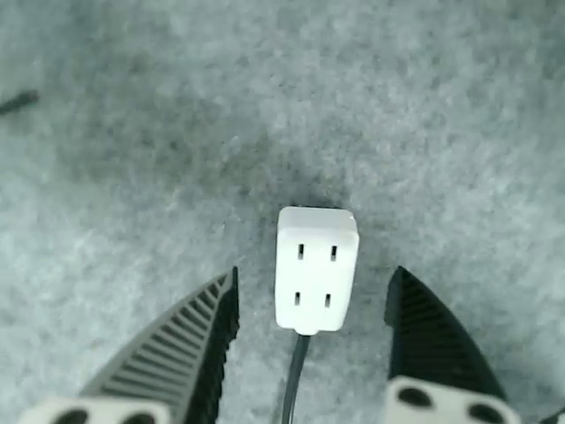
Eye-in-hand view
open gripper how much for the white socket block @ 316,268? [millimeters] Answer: About 29 millimeters, judging by the image.
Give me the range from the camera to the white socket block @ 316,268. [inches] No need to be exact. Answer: About 6 inches from the camera.
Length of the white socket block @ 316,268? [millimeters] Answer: close to 53 millimeters
